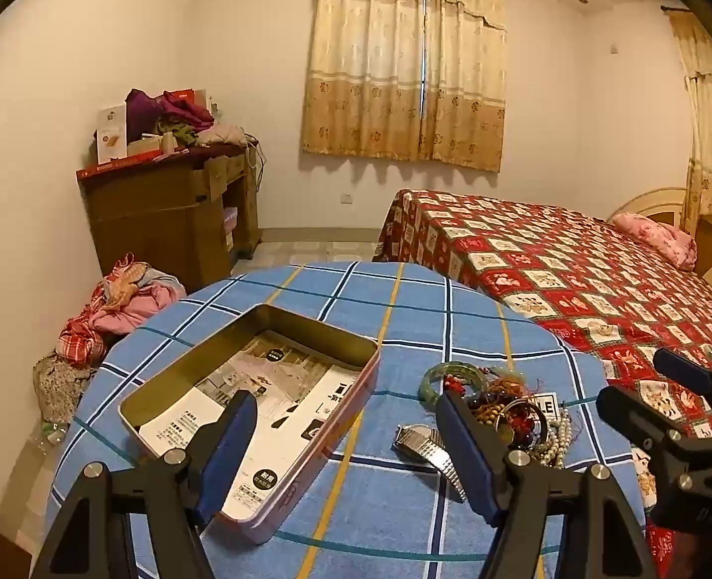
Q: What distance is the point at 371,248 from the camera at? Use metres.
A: approximately 2.286 m
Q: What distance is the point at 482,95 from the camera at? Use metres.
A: approximately 1.808 m
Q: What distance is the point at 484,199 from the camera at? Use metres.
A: approximately 1.354 m
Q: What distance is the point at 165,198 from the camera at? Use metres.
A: approximately 0.982 m
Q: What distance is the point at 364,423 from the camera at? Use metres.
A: approximately 0.248 m
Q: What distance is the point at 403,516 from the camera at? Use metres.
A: approximately 0.169 m
